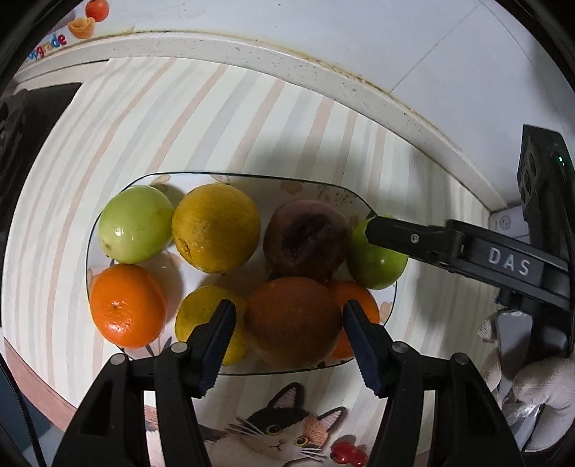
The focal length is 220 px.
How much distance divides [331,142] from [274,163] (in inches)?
2.89

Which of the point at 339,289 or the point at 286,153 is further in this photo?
the point at 286,153

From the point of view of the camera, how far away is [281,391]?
17.6cm

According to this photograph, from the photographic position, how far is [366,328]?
0.274 feet

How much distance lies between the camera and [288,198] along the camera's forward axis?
0.623 feet

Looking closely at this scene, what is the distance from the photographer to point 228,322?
0.095 meters

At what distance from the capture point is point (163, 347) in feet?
0.480

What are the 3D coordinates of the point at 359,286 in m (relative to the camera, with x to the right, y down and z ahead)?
(0.054, 0.040, 0.161)

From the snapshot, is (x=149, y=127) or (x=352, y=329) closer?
(x=352, y=329)

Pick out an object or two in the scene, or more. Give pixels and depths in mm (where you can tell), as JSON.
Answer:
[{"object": "small yellow citrus", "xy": [199, 318]}, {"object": "dark bruised fruit", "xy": [306, 239], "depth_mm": 136}, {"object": "floral plate", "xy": [91, 259]}, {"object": "brown-orange fruit", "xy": [292, 322], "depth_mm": 90}, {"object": "pale green apple", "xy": [136, 223], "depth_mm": 120}, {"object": "orange mandarin", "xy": [126, 304], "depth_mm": 112}]

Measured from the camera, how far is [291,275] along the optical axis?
0.141m

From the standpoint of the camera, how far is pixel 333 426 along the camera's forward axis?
0.178 meters

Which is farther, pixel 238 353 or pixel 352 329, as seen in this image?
pixel 238 353

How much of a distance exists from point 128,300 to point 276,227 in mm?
111

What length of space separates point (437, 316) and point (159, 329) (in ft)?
1.023

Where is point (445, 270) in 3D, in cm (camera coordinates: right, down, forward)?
(21.7, 4.8, 25.0)

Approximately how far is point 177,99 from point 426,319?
404 millimetres

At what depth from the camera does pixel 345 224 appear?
143 millimetres
